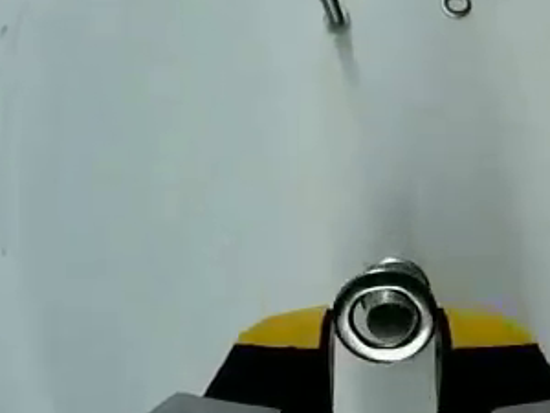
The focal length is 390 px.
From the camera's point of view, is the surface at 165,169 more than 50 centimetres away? no
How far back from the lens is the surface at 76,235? 28.6 centimetres
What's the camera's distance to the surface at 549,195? 17.6 centimetres
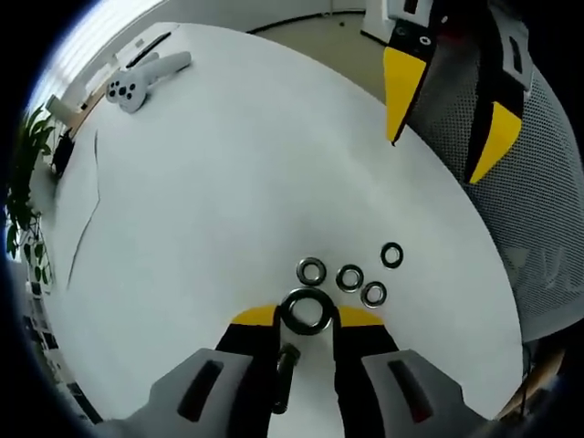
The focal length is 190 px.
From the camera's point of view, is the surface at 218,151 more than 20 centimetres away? no
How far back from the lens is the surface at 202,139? 15.0 centimetres
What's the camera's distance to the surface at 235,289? 12.6 centimetres
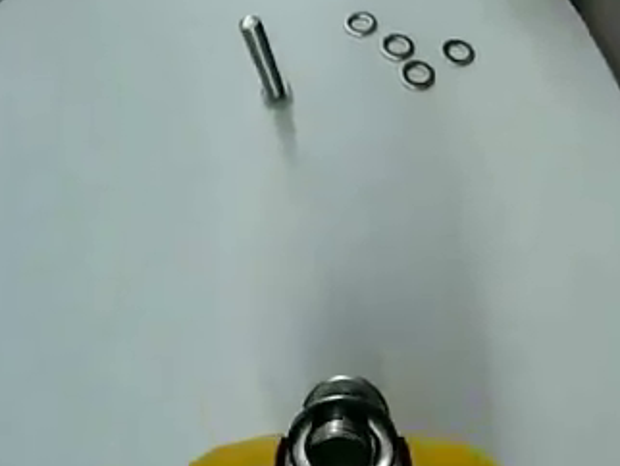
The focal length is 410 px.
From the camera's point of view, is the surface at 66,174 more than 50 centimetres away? no
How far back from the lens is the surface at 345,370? 17.6 centimetres
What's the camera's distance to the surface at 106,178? 21.6 centimetres
